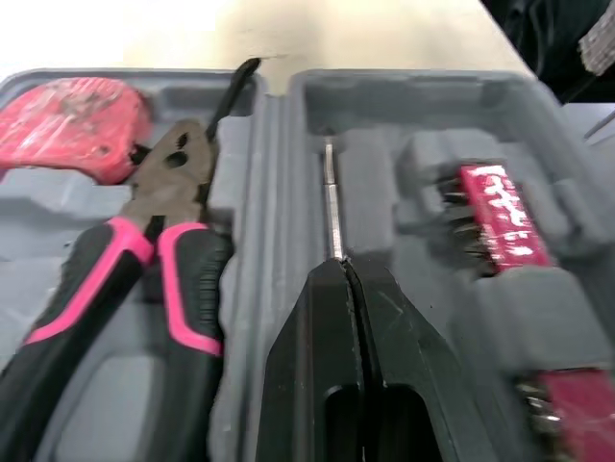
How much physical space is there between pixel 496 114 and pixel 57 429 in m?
0.196

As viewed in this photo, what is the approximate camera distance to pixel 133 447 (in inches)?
3.25

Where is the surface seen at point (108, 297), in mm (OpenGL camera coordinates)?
(-58, -20, -106)

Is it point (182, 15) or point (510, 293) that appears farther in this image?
point (182, 15)

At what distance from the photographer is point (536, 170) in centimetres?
15.1

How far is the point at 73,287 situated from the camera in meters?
0.104

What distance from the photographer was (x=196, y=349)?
95 mm

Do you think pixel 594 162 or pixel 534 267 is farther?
pixel 594 162

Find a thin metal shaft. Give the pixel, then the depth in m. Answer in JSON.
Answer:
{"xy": [331, 207], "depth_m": 0.130}

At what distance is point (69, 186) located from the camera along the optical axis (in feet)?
0.437

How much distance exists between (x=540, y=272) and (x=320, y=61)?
0.163 m

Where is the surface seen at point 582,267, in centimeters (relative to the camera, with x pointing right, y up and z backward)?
(8.8, -1.3, -12.0)

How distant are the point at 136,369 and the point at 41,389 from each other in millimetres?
22

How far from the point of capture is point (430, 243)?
0.428 feet

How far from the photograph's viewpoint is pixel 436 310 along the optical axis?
0.117 m

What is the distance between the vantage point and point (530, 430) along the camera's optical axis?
93 millimetres

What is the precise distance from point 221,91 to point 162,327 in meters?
0.113

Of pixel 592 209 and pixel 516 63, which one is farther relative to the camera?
pixel 516 63
